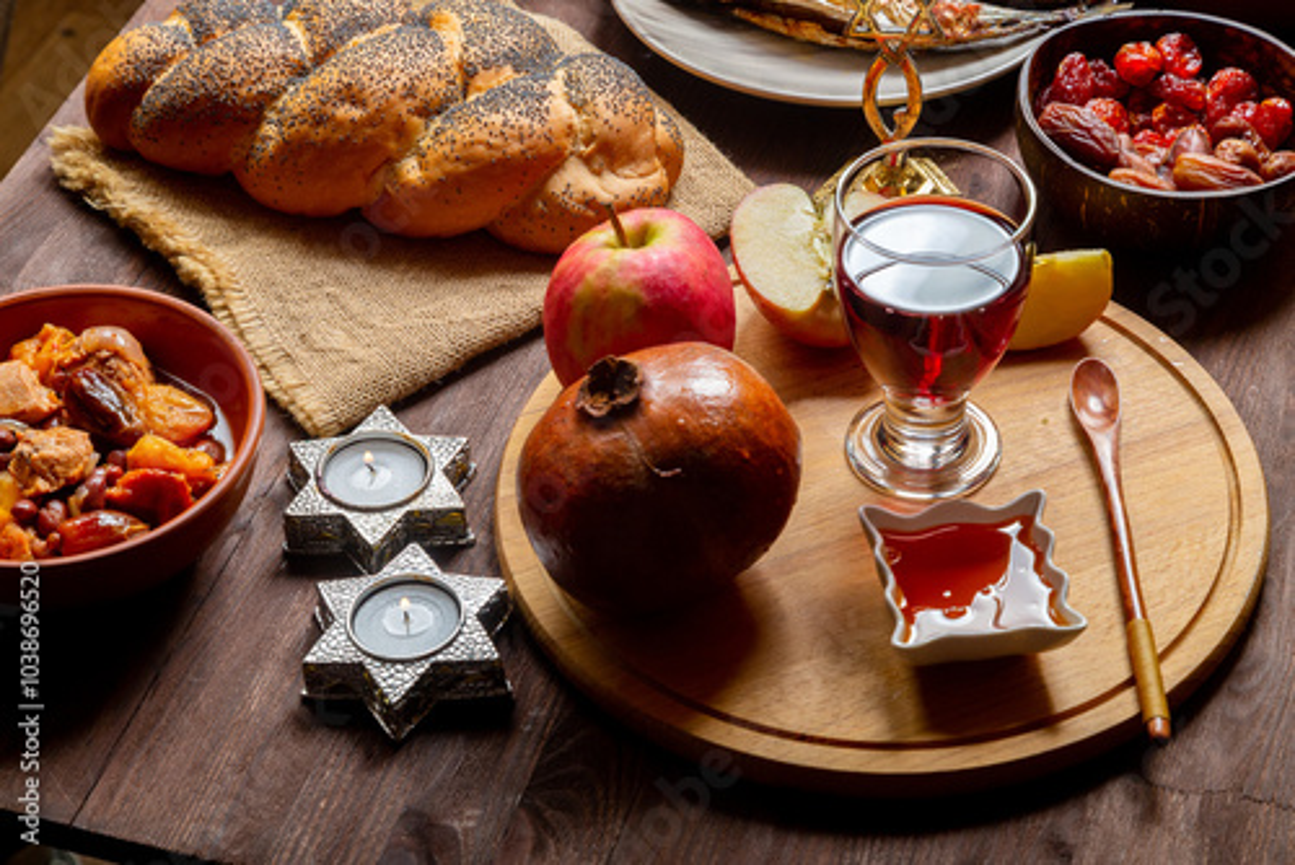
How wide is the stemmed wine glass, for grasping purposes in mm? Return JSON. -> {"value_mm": 60}
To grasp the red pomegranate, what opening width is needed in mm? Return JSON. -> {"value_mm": 88}
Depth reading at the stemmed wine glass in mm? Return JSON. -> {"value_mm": 665}
